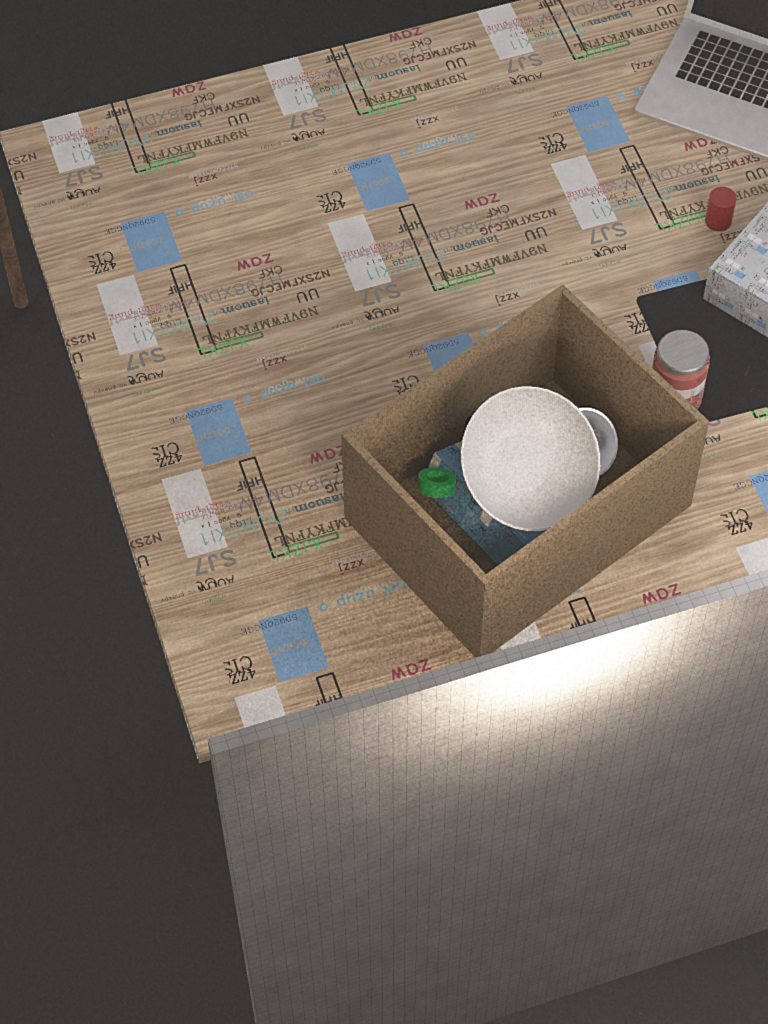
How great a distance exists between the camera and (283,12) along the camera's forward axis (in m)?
4.836

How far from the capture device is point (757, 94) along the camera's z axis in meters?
3.587

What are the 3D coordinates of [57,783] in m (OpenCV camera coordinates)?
(-0.572, 0.476, 3.893)

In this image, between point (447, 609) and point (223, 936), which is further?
point (223, 936)

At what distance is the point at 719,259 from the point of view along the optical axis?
3332mm

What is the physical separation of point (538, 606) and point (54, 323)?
1670mm

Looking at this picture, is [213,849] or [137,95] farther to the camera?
[137,95]

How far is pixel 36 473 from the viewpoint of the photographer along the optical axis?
13.862 ft

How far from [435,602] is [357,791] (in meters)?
0.440

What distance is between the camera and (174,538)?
3.176m

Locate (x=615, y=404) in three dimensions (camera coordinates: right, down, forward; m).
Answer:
(0.332, -0.154, 3.188)

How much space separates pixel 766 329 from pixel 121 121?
1.087 m

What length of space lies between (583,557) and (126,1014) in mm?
1213

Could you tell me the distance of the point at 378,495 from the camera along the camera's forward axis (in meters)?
3.021

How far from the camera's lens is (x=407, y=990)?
340.1 cm

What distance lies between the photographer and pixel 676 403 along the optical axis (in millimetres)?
3036

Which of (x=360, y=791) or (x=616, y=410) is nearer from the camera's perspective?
(x=360, y=791)
